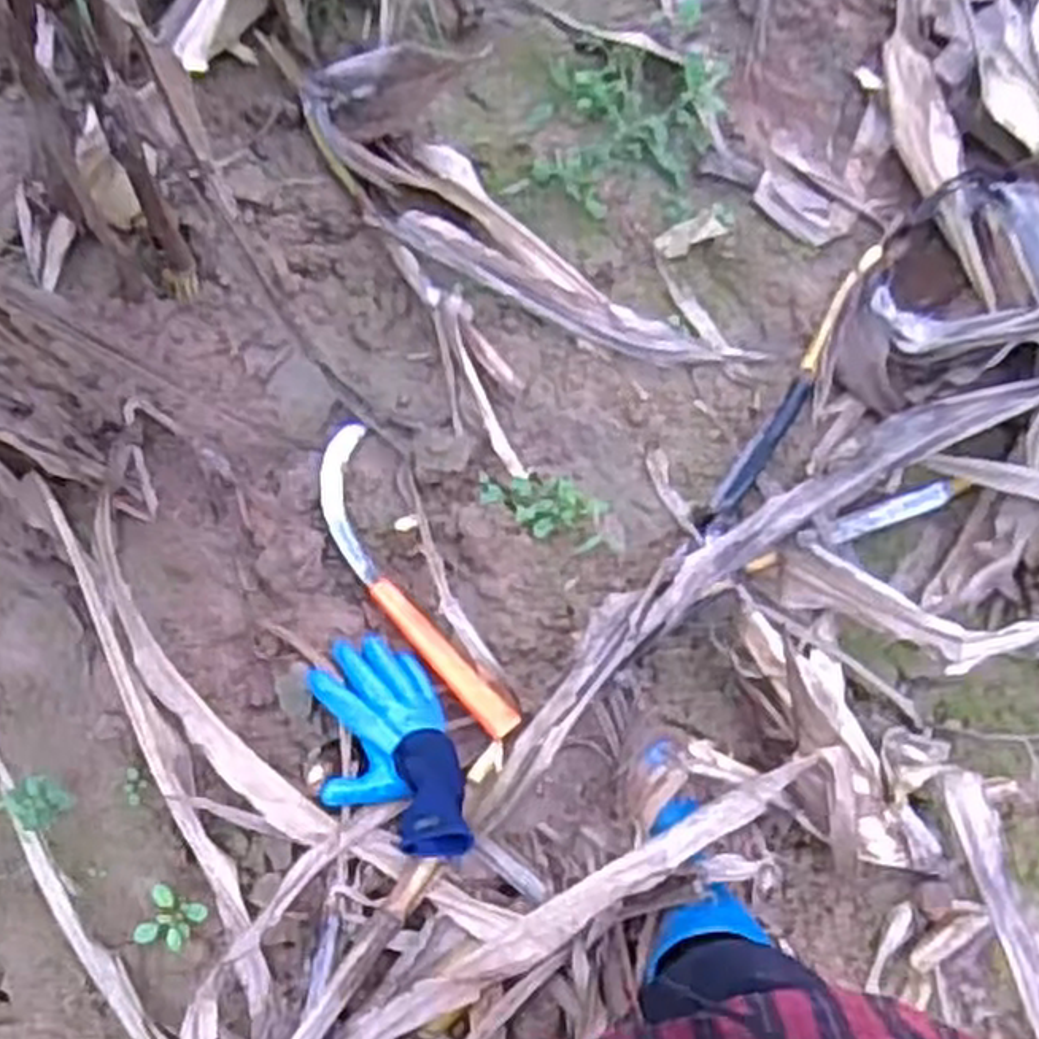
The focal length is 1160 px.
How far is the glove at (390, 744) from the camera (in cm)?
110.6
